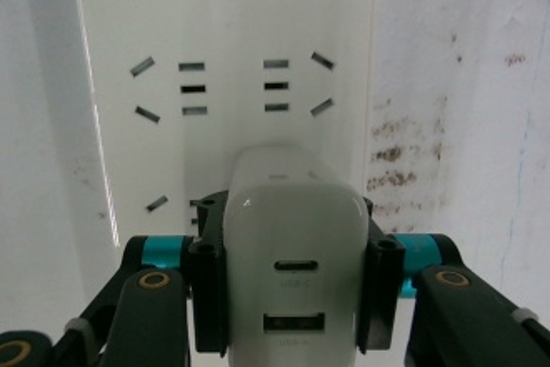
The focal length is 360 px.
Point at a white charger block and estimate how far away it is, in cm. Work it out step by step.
Position in the image: (295, 217)
Opposite edges: (229, 269), (362, 269)
Size in pixels = 362 - 229 = 133 px
True size ≈ 2.9 cm
Depth = focal length × true size / size in pixels = 360 × 2.9 / 133 = 7.8 cm
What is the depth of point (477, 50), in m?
0.141
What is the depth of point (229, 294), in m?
0.082
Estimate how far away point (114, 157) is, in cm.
11.3
